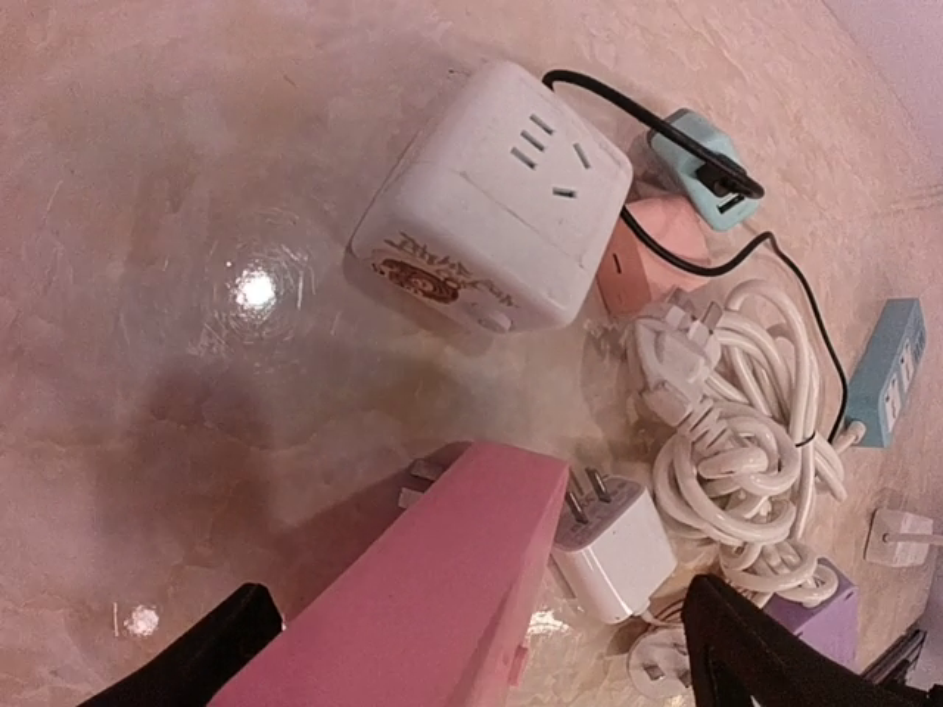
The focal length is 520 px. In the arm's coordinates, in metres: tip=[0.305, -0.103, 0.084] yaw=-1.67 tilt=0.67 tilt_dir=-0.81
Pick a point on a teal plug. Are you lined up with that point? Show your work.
Teal plug: pixel (715, 209)
Going straight down, the gripper lands at: (370, 519)
Error right in the image ≈ 0.128 m
Error up in the image ≈ 0.109 m
Image right, in the arm's axes = (cos(yaw), sin(yaw)) = (cos(-1.67), sin(-1.67)) = (-0.099, -0.995)
Image up, in the arm's axes = (-sin(yaw), cos(yaw)) = (0.995, -0.099)
Move = error right × image right + error up × image up = 0.128 × (-0.099, -0.995) + 0.109 × (0.995, -0.099) = (0.096, -0.138) m
New position = tip + move = (0.305, -0.103) + (0.096, -0.138) = (0.401, -0.241) m
Length of the move = √(0.096² + (-0.138)²) = 0.168 m
Lined up (within 0.02 m)? 0.168 ≥ 0.02, so no
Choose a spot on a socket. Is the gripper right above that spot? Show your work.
Socket: pixel (881, 382)
Going straight down, the gripper lands at: (370, 519)
Error right in the image ≈ 0.350 m
Error up in the image ≈ 0.031 m
Image right, in the arm's axes = (cos(yaw), sin(yaw)) = (cos(-1.67), sin(-1.67)) = (-0.099, -0.995)
Image up, in the arm's axes = (-sin(yaw), cos(yaw)) = (0.995, -0.099)
Move = error right × image right + error up × image up = 0.350 × (-0.099, -0.995) + 0.031 × (0.995, -0.099) = (-0.004, -0.351) m
New position = tip + move = (0.305, -0.103) + (-0.004, -0.351) = (0.301, -0.454) m
Length of the move = √((-0.004)² + (-0.351)²) = 0.351 m
Lined up (within 0.02 m)? 0.351 ≥ 0.02, so no
